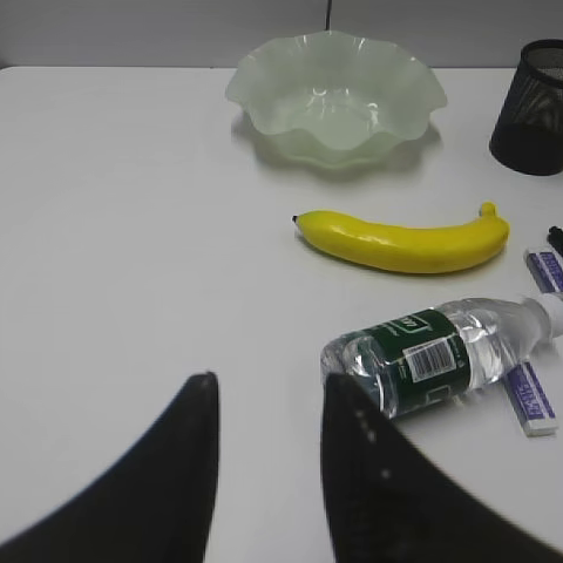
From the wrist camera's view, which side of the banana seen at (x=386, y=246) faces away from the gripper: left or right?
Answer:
right
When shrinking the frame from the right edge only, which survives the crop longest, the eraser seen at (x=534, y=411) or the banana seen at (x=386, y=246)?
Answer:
the banana
